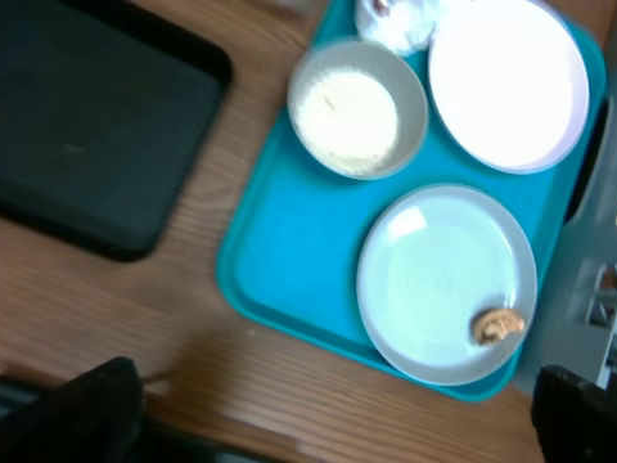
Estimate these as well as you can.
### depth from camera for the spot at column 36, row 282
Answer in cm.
34.3

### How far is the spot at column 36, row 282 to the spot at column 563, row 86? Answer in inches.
21.1

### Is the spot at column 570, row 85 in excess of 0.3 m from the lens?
Yes

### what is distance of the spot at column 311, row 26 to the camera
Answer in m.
0.395

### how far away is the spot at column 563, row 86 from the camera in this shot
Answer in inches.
17.0

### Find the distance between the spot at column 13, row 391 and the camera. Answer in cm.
32.8

